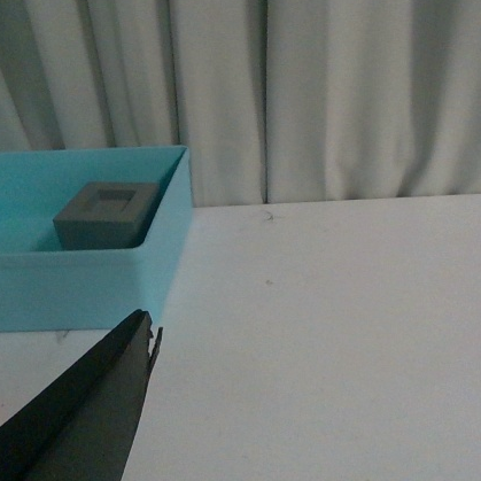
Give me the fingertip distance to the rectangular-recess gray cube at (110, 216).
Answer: 435 millimetres
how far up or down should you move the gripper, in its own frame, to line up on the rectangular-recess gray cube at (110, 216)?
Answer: down by 181 millimetres
